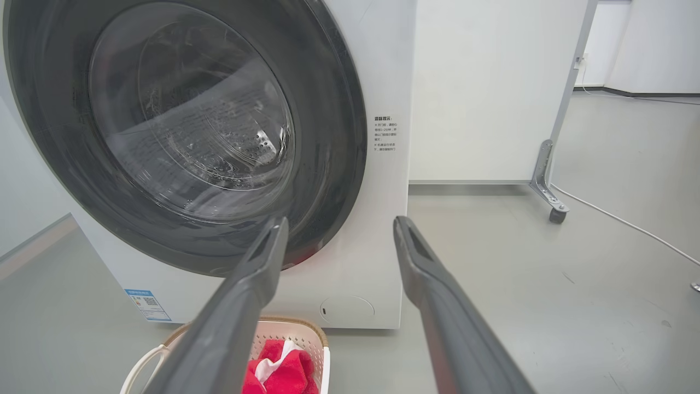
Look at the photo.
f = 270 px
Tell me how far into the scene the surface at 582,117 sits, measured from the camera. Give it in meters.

Approximately 2.051 metres.

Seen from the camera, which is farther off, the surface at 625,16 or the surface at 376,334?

The surface at 625,16.

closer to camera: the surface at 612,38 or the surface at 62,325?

The surface at 62,325.

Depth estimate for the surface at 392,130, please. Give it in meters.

Approximately 0.363 metres.

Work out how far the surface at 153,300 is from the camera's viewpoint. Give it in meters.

Approximately 0.569 metres.

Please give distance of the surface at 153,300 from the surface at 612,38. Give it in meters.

Approximately 3.783 metres.

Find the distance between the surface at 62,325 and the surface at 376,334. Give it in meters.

Approximately 0.839 metres.

